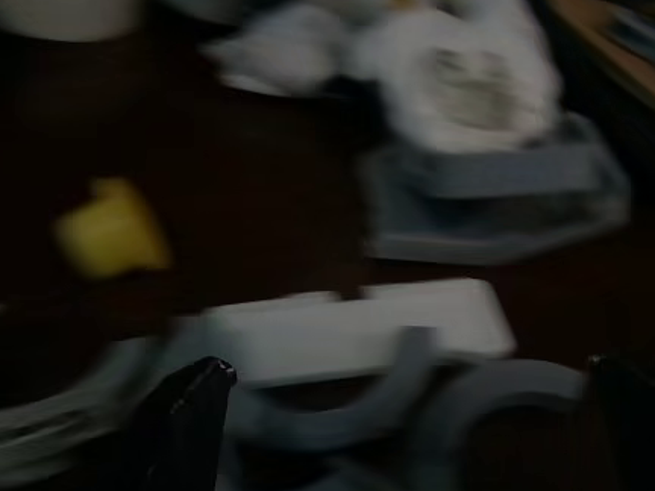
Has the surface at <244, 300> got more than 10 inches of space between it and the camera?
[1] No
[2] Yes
1
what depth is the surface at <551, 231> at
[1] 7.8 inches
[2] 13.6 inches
1
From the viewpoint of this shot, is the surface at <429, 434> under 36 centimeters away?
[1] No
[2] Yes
2
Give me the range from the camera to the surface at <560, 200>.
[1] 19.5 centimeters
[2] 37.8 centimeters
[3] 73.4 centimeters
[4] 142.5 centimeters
1
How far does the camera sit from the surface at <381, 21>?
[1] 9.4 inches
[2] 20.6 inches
1
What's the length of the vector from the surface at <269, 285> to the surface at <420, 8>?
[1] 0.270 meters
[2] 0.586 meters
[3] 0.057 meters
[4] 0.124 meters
4
